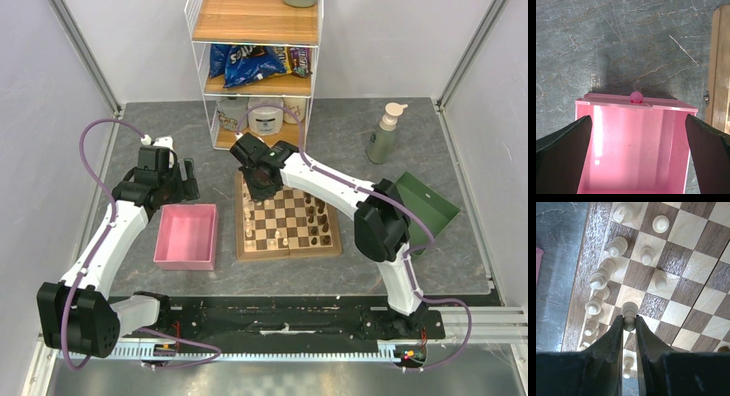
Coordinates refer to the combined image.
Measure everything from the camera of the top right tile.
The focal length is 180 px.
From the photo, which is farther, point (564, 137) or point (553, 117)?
point (553, 117)

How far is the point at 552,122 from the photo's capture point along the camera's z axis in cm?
28.0

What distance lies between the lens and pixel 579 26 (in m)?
0.261

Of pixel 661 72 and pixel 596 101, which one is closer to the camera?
pixel 596 101

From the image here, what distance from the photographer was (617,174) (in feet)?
0.969

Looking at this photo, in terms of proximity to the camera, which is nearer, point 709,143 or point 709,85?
point 709,143

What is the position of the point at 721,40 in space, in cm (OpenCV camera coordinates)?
(13.3, -8.4, 25.4)

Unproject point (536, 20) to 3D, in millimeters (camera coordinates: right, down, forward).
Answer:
(-139, -110, 256)

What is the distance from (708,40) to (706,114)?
0.396ft

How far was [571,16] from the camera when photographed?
0.258m

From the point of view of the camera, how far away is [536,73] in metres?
0.267

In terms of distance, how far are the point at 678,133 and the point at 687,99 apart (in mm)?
61

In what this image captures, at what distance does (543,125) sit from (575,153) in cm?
19.7

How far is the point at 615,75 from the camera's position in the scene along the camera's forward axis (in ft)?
0.904

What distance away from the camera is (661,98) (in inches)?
11.27

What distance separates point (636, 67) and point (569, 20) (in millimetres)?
120

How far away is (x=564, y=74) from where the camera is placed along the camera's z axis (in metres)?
0.270
